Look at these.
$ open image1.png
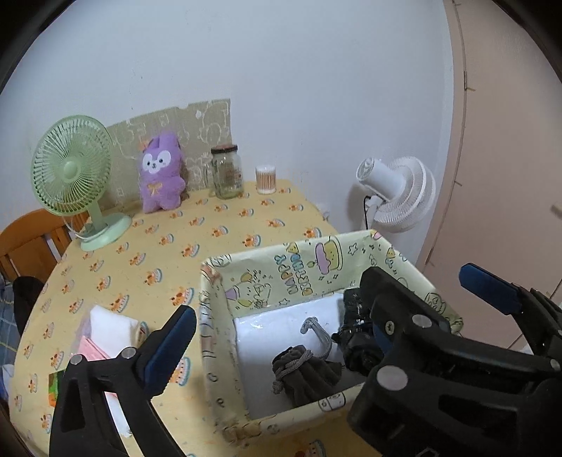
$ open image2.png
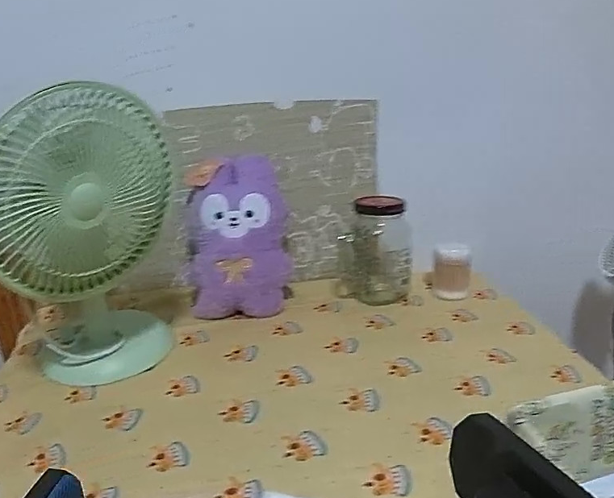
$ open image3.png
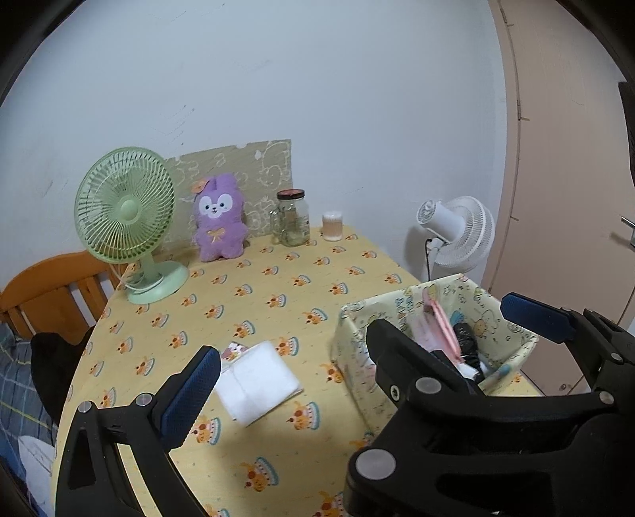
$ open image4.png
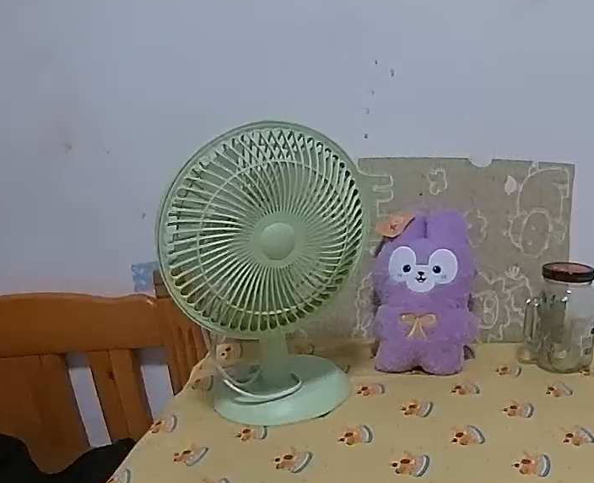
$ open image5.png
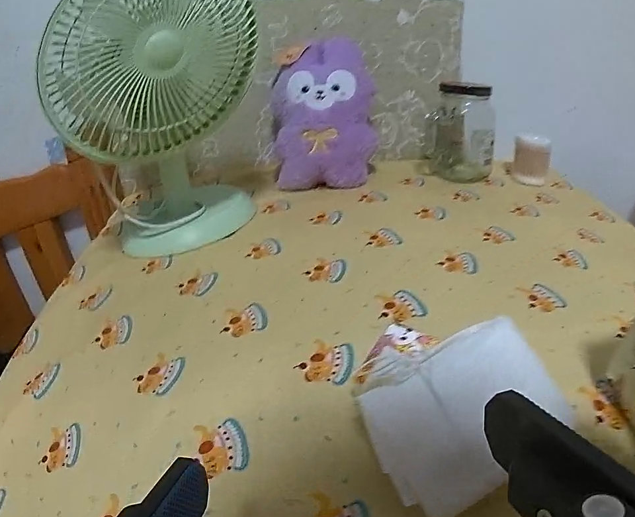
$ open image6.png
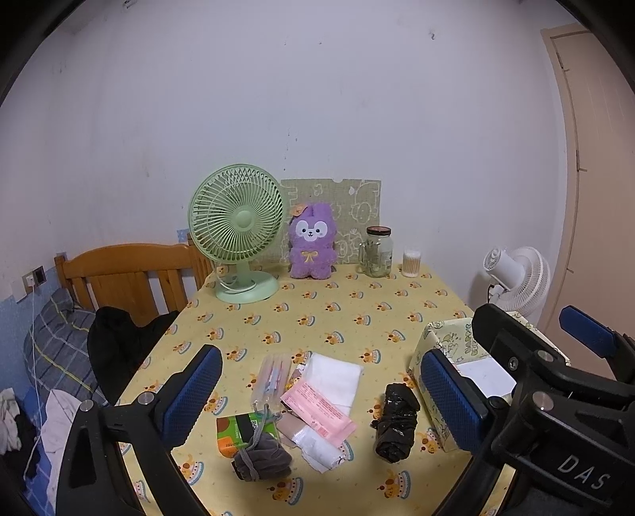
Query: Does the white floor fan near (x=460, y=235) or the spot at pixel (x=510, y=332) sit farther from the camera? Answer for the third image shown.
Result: Farther: the white floor fan near (x=460, y=235)
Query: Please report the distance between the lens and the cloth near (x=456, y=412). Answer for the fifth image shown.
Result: About 6.3 inches from the camera.
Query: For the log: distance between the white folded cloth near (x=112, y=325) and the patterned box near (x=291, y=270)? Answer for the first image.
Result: That's roughly 8.2 inches.
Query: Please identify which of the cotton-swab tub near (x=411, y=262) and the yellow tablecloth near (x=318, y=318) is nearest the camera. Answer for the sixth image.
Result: The yellow tablecloth is closest.
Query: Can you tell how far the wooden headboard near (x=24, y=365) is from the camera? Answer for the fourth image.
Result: Estimated at 34.7 inches.
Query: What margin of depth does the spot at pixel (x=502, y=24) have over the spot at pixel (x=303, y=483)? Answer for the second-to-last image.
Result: The gap is 14.1 inches.
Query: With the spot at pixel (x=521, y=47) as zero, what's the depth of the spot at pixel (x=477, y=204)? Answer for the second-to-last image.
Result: My estimate is -3.3 inches.
